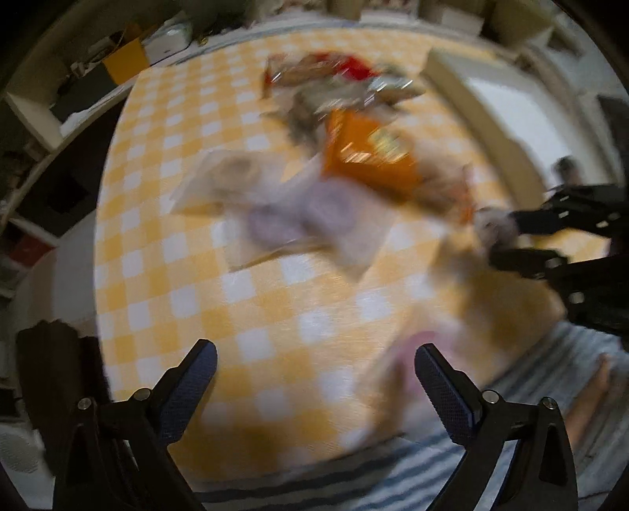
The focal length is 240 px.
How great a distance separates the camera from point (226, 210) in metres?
0.209

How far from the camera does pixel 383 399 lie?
0.169m

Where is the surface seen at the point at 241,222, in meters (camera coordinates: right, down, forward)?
(-0.062, -0.045, 0.206)

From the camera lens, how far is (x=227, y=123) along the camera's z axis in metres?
0.239

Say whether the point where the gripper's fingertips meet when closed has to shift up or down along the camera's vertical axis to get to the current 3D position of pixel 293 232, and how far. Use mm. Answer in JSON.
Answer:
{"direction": "up", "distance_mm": 70}

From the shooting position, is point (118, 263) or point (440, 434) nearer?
point (440, 434)

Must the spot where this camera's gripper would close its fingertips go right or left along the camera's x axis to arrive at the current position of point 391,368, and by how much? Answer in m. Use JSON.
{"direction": "right", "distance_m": 0.058}

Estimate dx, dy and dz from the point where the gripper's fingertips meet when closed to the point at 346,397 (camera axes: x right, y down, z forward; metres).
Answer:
(0.023, 0.056, 0.040)

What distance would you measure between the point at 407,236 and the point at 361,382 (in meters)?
0.129

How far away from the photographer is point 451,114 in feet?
0.792

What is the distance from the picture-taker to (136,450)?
0.040m

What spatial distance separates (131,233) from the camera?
196mm

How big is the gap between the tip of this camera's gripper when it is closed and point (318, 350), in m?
0.055

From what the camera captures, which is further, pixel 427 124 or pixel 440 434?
pixel 427 124

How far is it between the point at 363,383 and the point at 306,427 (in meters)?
0.055

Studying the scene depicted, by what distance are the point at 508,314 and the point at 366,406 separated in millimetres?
157

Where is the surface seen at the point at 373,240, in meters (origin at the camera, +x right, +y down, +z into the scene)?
(0.049, -0.029, 0.209)

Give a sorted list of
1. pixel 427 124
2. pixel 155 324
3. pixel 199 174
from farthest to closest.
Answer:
1. pixel 427 124
2. pixel 199 174
3. pixel 155 324

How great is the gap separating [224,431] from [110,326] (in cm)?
14.2

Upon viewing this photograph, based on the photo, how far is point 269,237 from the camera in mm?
204

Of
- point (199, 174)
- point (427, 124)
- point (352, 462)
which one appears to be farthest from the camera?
point (427, 124)

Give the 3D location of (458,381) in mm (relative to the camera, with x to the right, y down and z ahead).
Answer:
(53, 39, 76)

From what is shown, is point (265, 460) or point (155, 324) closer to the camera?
point (265, 460)

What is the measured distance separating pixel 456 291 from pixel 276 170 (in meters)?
0.198

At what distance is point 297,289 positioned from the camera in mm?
195

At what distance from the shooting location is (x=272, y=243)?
20.3cm

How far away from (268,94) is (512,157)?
0.298 m
